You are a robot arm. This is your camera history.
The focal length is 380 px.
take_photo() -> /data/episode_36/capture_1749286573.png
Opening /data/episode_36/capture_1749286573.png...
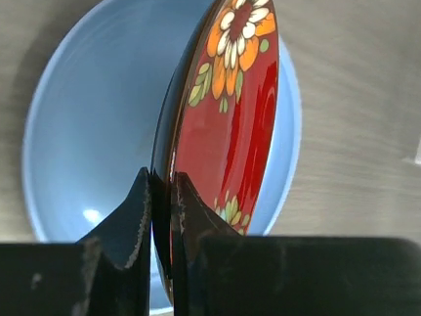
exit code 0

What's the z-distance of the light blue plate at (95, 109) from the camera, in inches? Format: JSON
{"answer_in": 8.2}
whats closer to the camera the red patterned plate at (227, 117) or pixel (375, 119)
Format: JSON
{"answer": "red patterned plate at (227, 117)"}
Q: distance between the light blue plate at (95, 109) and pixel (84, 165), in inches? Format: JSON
{"answer_in": 1.3}
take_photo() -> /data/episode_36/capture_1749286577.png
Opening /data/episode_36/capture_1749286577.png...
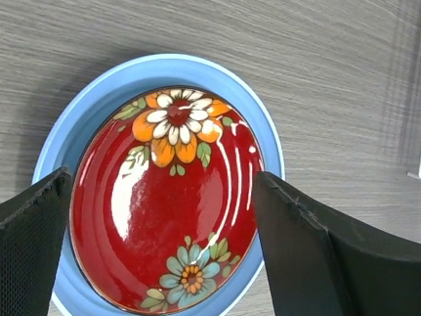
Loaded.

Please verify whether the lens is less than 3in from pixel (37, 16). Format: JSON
{"answer": false}
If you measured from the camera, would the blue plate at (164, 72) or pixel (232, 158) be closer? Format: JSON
{"answer": "blue plate at (164, 72)"}
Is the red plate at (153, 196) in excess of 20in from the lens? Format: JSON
{"answer": false}
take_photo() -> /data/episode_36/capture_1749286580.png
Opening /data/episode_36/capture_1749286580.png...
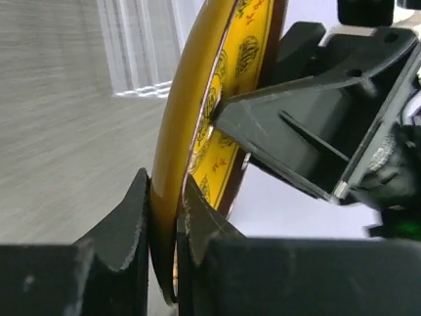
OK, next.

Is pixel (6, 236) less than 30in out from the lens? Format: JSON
{"answer": true}
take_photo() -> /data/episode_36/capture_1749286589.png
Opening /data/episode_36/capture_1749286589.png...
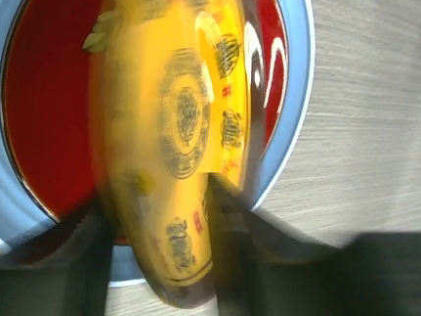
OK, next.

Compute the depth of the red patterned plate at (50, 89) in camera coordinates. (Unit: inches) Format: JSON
{"answer_in": 5.9}
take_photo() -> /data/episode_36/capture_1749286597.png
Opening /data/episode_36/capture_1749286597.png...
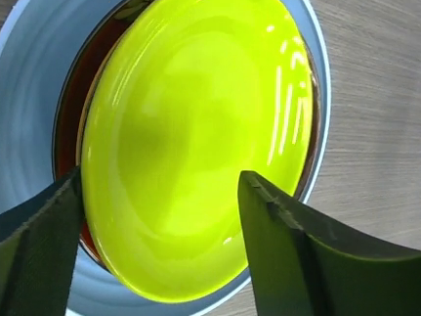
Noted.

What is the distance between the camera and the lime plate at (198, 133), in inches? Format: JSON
{"answer_in": 6.9}
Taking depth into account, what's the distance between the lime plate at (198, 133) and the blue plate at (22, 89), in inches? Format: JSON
{"answer_in": 3.0}
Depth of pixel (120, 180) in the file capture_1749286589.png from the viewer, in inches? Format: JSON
{"answer_in": 4.7}
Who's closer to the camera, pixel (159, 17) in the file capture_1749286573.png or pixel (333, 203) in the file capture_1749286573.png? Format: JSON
{"answer": "pixel (159, 17) in the file capture_1749286573.png"}
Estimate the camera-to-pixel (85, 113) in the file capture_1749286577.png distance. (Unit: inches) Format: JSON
{"answer_in": 8.6}
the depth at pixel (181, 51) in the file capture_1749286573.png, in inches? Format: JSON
{"answer_in": 9.2}
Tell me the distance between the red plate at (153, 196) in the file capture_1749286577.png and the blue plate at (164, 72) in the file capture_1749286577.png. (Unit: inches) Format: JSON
{"answer_in": 3.3}
